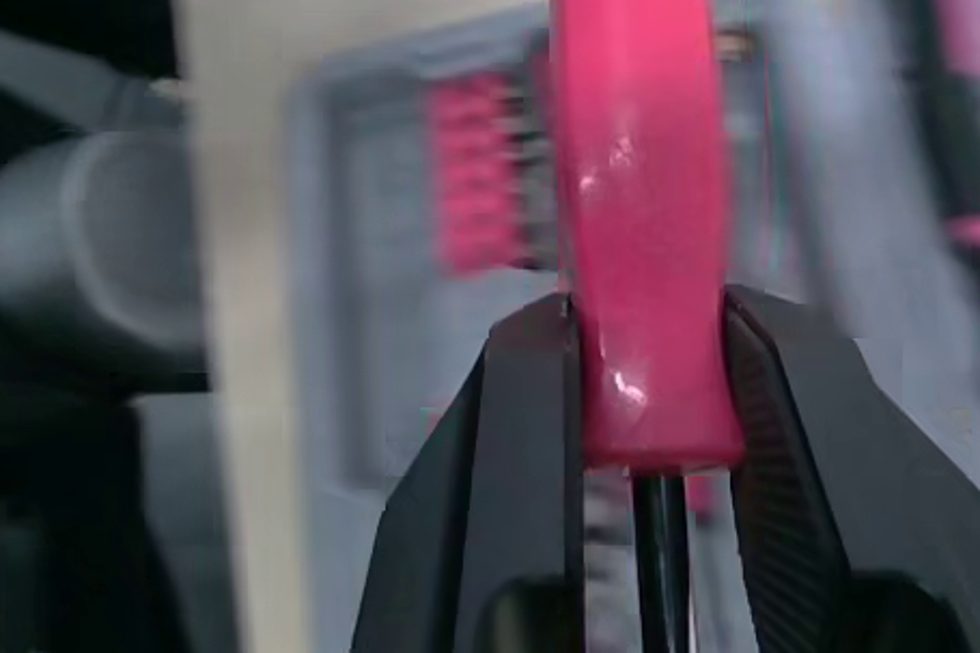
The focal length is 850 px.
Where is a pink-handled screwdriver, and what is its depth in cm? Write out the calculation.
Pixel: (627, 106)
Edge pixels: (572, 287), (722, 274)
Apparent size = √((722 − 572)² + (287 − 274)²) = 151 px
True size ≈ 1.6 cm
Depth = focal length × true size ÷ apparent size = 850 × 1.6 ÷ 151 = 9.0 cm
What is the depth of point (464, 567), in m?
0.060
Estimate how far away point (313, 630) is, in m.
0.180
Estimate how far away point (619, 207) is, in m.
0.094
